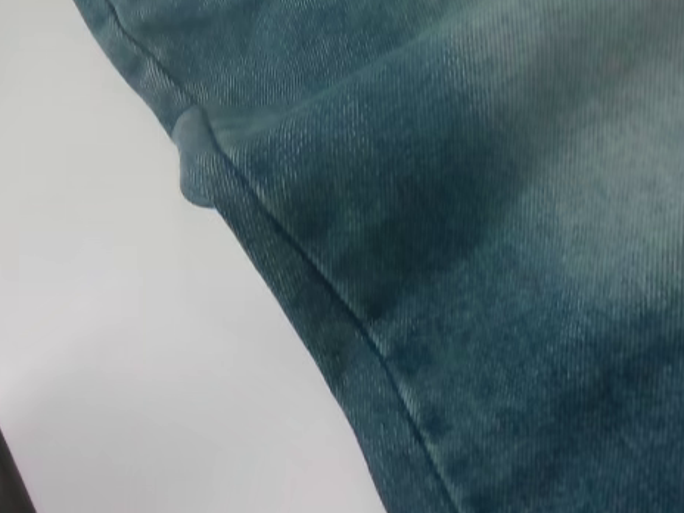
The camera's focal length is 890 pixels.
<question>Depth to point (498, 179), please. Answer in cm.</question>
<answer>22 centimeters.</answer>
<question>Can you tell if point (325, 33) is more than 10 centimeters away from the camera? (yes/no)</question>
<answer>Yes.</answer>
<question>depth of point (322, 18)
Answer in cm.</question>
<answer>26 centimeters.</answer>
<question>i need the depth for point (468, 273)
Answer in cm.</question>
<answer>22 centimeters.</answer>
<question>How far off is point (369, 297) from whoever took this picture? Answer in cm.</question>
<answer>23 centimeters.</answer>
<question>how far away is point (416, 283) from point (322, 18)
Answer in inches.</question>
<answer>3 inches.</answer>
